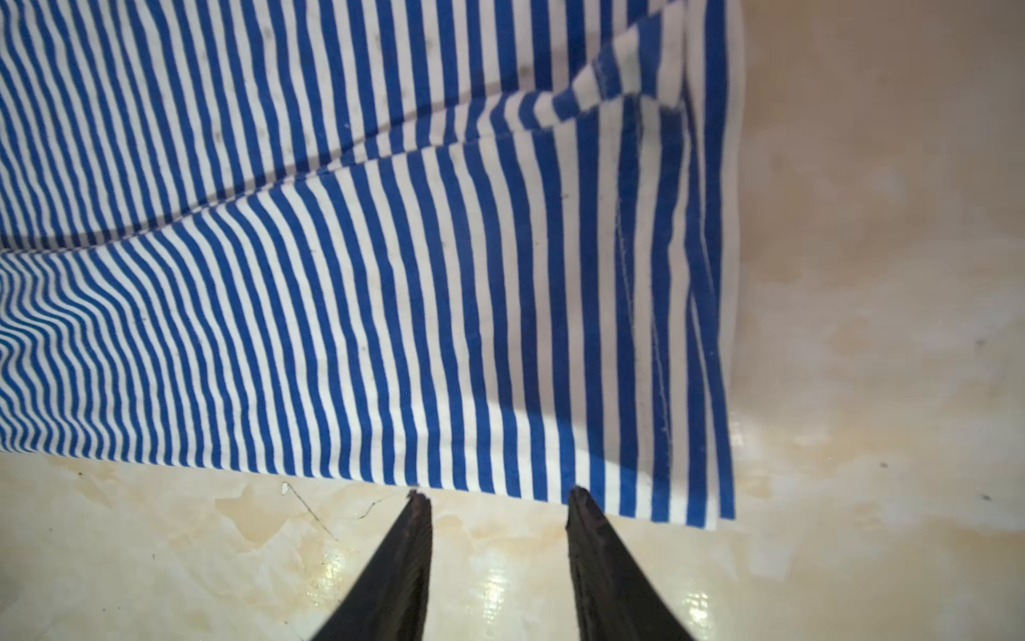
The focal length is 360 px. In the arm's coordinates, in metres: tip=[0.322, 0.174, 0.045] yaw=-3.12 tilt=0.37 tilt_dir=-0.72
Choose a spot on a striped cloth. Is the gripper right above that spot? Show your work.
Striped cloth: at (368, 230)
Where the gripper would land: (520, 436)
Gap right in the picture ≈ -0.053 m
Gap up in the picture ≈ 0.066 m
Picture right, in the arm's axes = (cos(yaw), sin(yaw)) = (cos(-3.12), sin(-3.12)) = (-1.000, -0.022)
Picture up, in the arm's axes = (-sin(yaw), cos(yaw)) = (0.022, -1.000)
Move = gap right × picture right + gap up × picture up = -0.053 × (-1.000, -0.022) + 0.066 × (0.022, -1.000) = (0.054, -0.065) m
Target = tip + move = (0.322, 0.174) + (0.054, -0.065) = (0.376, 0.109) m
Distance to move = √(0.054² + (-0.065)²) = 0.085 m
Lined up (within 0.02 m)? 0.085 ≥ 0.02, so no
